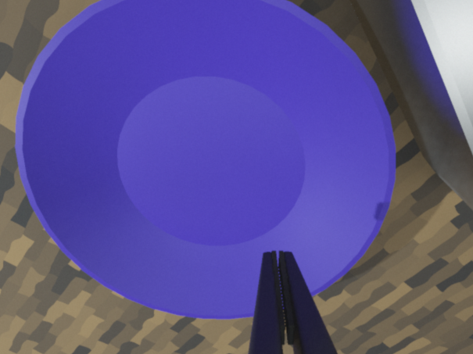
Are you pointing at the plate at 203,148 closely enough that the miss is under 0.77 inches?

no

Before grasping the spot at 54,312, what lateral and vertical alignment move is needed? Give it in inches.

left 5.8 inches and down 4.0 inches

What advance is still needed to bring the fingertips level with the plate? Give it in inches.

2.1 inches

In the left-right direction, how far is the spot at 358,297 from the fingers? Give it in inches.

right 2.4 inches

